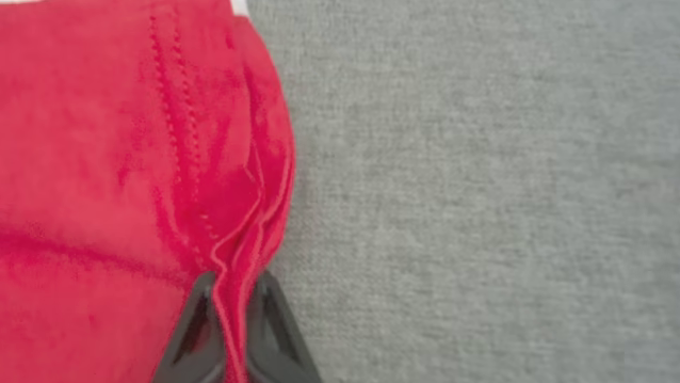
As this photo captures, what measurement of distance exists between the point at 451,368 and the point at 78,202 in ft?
0.26

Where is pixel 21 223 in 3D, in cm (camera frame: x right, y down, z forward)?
(-6.4, 0.6, 9.6)

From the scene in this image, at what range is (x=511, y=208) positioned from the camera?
125mm

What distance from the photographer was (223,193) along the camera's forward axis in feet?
0.35

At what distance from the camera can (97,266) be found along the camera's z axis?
9.5 cm

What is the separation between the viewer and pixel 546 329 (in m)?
0.11

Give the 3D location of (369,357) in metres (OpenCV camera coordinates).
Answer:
(0.006, 0.031, 0.101)

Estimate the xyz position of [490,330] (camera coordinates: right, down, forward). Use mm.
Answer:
(29, 27, 109)

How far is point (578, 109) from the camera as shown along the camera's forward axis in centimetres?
14.5

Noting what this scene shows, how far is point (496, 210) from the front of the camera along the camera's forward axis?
12.4 centimetres

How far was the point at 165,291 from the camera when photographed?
9.5cm

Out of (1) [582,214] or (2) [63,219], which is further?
(1) [582,214]

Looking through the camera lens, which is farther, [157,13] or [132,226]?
[157,13]

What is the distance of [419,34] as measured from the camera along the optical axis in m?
0.15

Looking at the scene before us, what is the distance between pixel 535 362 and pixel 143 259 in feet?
0.25

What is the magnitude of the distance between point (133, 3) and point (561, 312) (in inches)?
4.79

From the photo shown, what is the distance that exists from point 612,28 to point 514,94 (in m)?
0.04

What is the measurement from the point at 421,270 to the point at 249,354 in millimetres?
46

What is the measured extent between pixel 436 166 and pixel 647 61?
7.1 centimetres

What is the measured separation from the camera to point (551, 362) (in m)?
0.11
